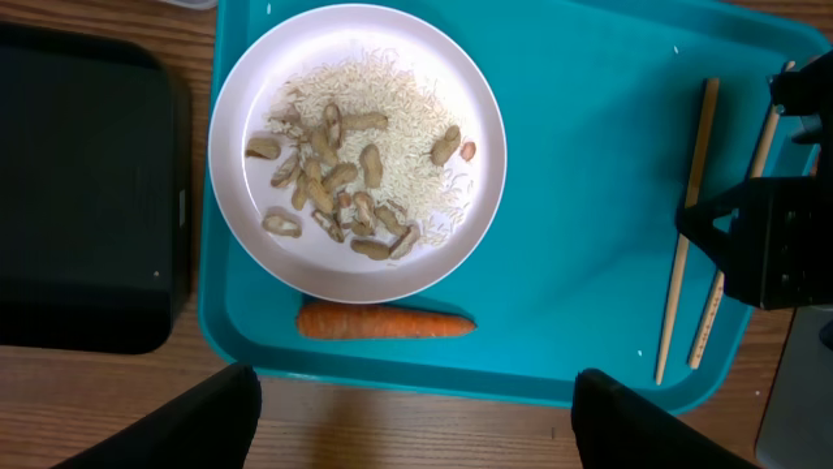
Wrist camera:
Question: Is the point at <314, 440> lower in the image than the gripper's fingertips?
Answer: Yes.

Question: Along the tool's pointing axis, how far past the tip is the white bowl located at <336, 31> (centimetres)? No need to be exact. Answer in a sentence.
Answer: For the fingertips to be even with the white bowl located at <336, 31>, the arm must advance 21 cm.

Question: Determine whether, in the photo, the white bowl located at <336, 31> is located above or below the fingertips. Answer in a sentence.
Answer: The white bowl located at <336, 31> appears above the fingertips in the photo.

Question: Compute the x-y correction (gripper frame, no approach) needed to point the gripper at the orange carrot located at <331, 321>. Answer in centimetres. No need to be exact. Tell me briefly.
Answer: Shift 6 cm left and 11 cm down.

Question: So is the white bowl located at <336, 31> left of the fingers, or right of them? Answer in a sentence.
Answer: The white bowl located at <336, 31> lies to the gripper's left.

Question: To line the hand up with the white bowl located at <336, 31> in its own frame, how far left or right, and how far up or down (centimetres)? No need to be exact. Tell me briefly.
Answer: The gripper should go 5 cm left and 7 cm up.

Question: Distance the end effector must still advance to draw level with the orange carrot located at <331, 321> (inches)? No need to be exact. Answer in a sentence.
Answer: Along the gripper's pointing direction, the orange carrot located at <331, 321> lies ahead of the fingertips by 6 in.

